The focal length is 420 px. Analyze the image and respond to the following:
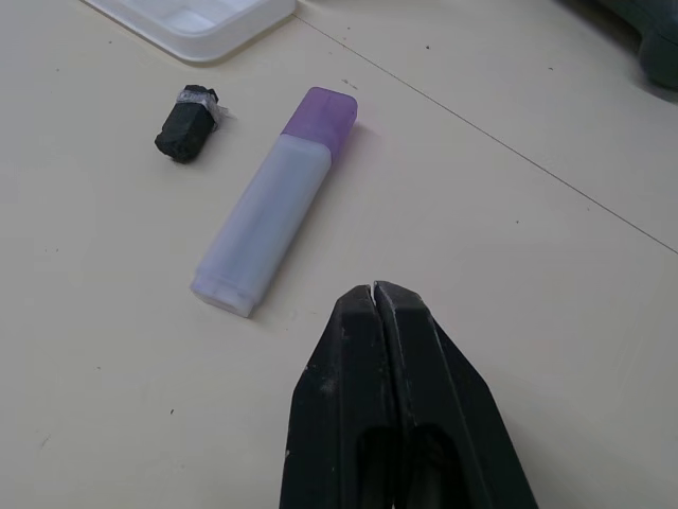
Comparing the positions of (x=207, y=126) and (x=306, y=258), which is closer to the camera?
(x=306, y=258)

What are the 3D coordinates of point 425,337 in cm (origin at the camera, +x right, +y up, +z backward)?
(1.5, -1.4, -7.1)

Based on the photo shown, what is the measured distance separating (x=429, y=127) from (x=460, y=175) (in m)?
0.034

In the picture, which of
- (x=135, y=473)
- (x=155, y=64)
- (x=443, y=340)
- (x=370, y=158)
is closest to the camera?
(x=443, y=340)

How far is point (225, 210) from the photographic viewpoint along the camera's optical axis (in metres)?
0.183

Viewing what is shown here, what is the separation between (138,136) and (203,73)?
57 mm

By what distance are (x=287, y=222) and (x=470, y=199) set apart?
8.6 centimetres

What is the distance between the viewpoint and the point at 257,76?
0.232 meters

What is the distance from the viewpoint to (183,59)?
23.9 centimetres

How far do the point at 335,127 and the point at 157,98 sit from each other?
10.3cm

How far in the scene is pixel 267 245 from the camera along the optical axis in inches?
6.30

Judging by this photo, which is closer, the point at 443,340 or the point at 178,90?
the point at 443,340

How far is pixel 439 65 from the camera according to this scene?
24.4 centimetres

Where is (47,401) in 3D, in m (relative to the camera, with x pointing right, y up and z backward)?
(-0.097, -0.049, -0.139)

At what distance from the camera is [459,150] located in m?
0.208

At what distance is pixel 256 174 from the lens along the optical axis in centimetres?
17.8

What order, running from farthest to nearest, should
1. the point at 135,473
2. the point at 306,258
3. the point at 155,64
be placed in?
the point at 155,64 → the point at 306,258 → the point at 135,473

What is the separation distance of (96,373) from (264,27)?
0.219m

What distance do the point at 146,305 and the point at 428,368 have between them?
12.6 centimetres

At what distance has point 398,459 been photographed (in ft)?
0.199

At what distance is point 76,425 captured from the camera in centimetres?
13.5

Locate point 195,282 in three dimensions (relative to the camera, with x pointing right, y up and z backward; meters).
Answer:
(-0.051, -0.010, -0.154)

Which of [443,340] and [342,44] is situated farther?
[342,44]
